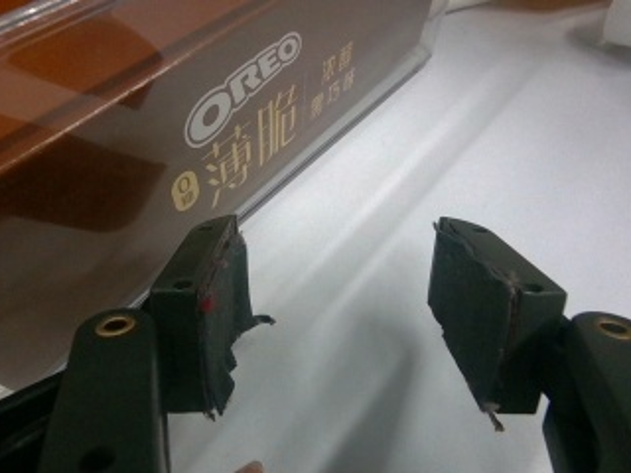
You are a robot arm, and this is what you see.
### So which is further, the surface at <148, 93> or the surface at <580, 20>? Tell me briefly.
The surface at <580, 20>.

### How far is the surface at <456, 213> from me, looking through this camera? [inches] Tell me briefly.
It's about 5.6 inches away.

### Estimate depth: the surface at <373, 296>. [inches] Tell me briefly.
Close to 4.9 inches.

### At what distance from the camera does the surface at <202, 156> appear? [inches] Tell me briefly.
4.0 inches.

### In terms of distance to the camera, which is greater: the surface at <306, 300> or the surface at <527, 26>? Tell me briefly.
The surface at <527, 26>, I'd say.

